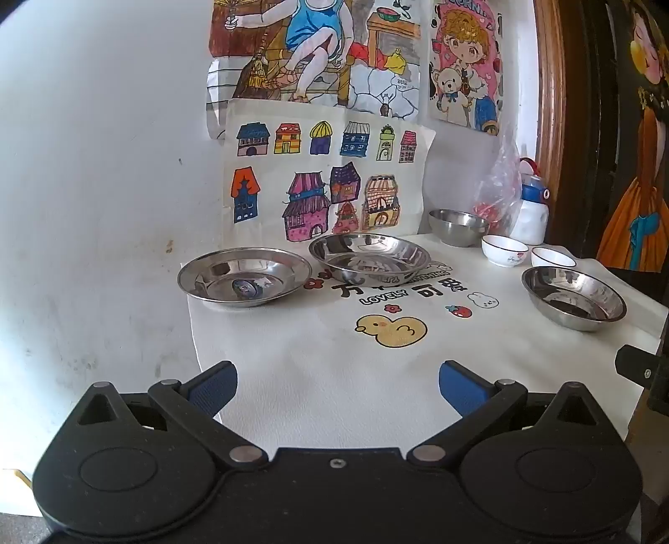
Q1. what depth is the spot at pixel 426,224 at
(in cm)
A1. 62 centimetres

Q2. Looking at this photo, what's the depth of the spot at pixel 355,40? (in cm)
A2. 39 centimetres

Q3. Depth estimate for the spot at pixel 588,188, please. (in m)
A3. 0.67 metres

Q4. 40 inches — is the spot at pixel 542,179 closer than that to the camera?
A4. yes

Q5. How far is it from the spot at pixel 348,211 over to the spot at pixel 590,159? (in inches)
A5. 31 inches

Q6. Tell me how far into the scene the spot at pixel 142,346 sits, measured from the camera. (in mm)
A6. 436 millimetres

